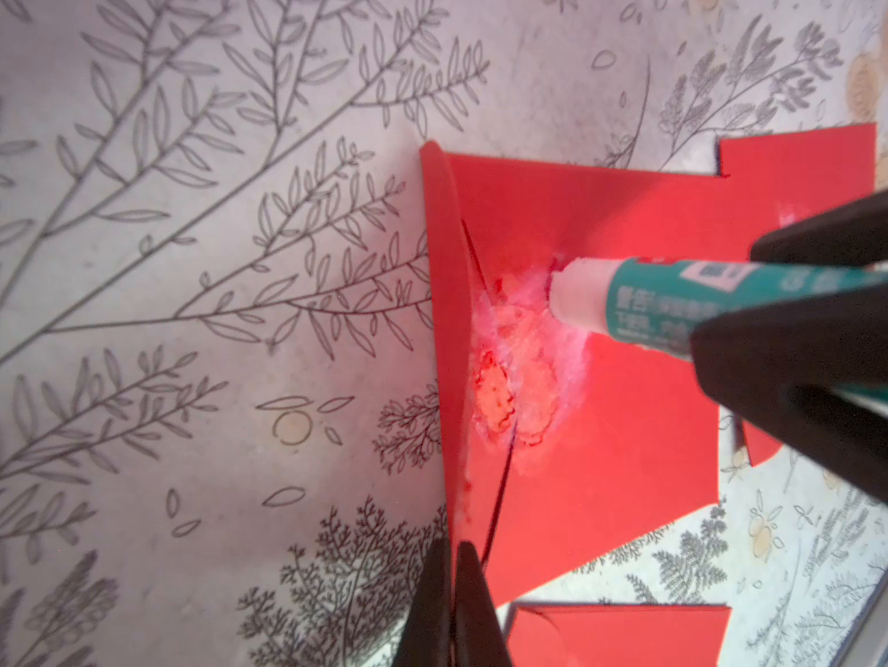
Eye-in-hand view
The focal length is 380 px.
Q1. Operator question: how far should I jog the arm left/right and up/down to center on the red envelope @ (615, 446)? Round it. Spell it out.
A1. Right five centimetres and up one centimetre

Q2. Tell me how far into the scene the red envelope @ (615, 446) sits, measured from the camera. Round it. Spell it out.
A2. Eleven centimetres

